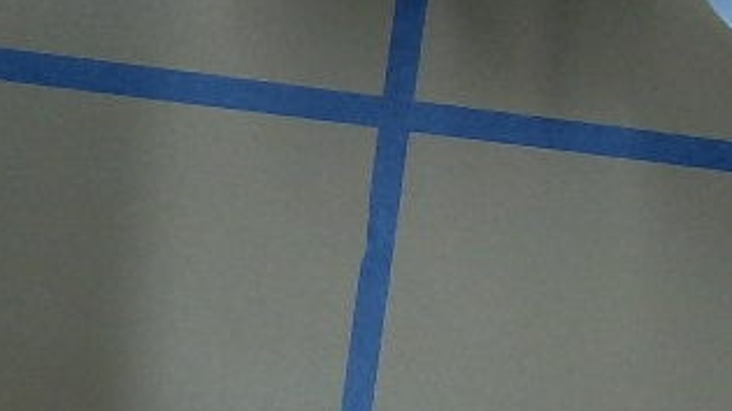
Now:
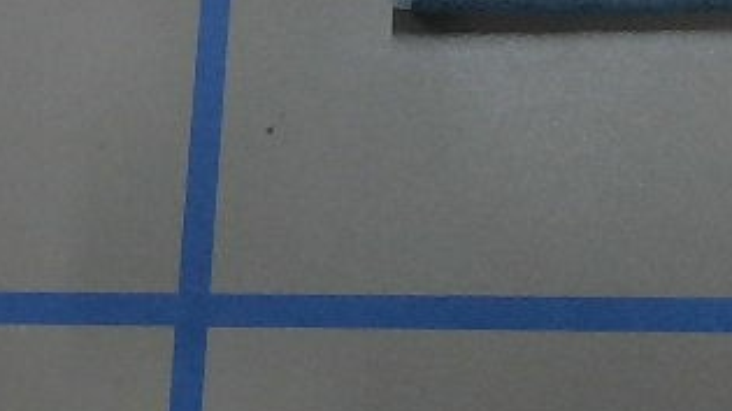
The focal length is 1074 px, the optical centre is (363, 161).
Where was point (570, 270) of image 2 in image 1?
out of view
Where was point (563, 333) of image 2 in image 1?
out of view
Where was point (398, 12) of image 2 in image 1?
out of view
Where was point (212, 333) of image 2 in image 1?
out of view
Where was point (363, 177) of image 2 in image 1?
out of view
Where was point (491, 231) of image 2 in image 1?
out of view
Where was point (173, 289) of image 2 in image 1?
out of view
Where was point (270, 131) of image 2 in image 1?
out of view
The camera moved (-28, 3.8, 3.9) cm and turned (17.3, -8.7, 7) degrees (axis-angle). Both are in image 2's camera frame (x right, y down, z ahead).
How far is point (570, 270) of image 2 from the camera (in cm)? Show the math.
In image 1: out of view, so can't triangulate
Estimated depth ≈ 31.7 cm
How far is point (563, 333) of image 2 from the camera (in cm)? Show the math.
In image 1: out of view, so can't triangulate
Estimated depth ≈ 31.2 cm
